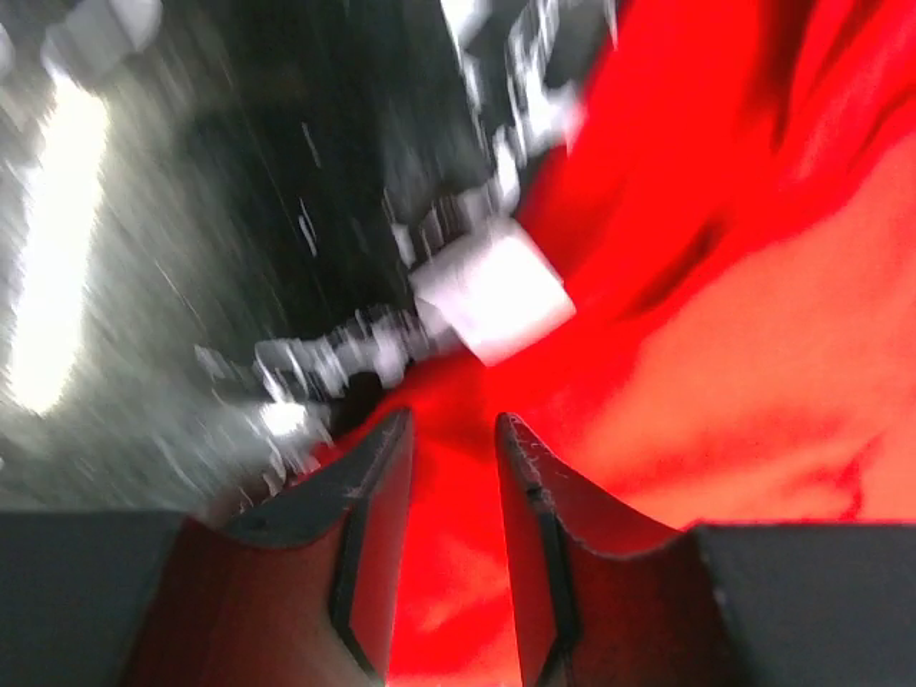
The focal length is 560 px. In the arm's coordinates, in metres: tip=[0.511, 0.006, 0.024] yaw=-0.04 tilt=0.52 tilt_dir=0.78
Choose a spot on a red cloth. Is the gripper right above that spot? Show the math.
Red cloth: pixel (723, 221)
Going straight down, the gripper lands at: (445, 409)
Error right in the picture ≈ 0.074 m
Error up in the picture ≈ 0.049 m
Picture right, in the arm's axes = (cos(yaw), sin(yaw)) = (cos(-0.04), sin(-0.04)) = (0.999, -0.040)
Picture up, in the arm's axes = (-sin(yaw), cos(yaw)) = (0.040, 0.999)
Move = error right * picture right + error up * picture up = 0.074 * (0.999, -0.040) + 0.049 * (0.040, 0.999) = (0.076, 0.046) m
Target = tip + move = (0.511, 0.006) + (0.076, 0.046) = (0.587, 0.052) m
Distance to move = sqrt(0.076^2 + 0.046^2) = 0.089 m
Lined up (within 0.02 m)? 0.089 >= 0.02, so no
